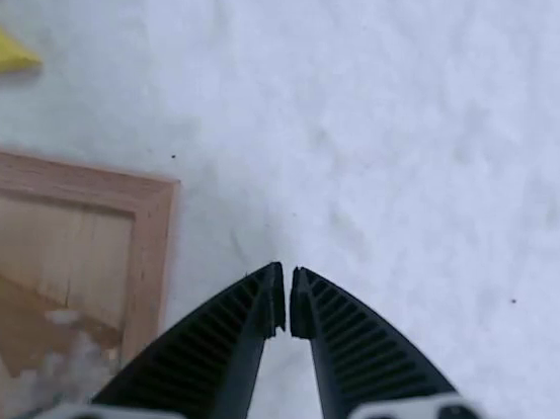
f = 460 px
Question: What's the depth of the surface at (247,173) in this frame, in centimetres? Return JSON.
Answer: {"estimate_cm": 13.3}

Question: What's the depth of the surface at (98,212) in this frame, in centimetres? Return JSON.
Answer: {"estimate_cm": 13.3}

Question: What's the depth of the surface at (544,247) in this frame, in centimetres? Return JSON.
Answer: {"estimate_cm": 13.0}

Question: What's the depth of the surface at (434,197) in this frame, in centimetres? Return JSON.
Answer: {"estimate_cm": 13.0}

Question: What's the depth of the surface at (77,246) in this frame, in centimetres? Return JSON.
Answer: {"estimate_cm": 13.5}

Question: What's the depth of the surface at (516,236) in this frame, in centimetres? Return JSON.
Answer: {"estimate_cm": 13.0}

